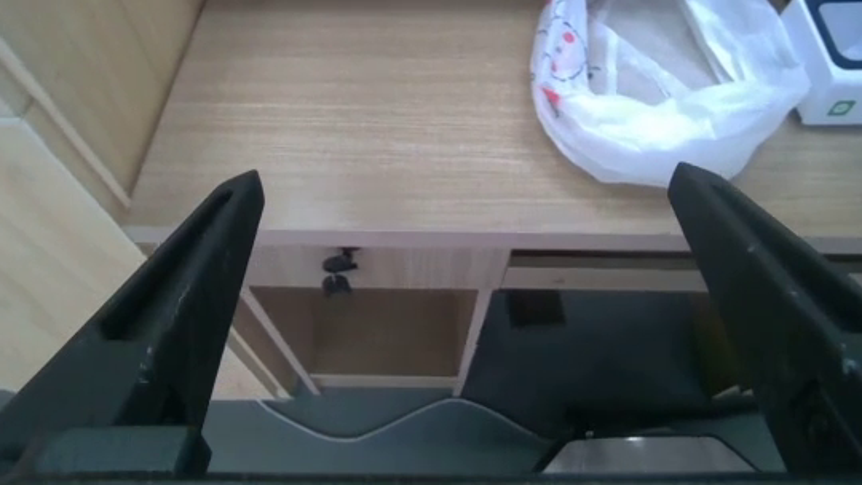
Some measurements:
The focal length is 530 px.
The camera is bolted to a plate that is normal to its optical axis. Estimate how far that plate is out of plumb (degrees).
61
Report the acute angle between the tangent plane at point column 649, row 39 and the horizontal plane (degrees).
3
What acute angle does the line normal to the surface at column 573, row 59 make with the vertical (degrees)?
28
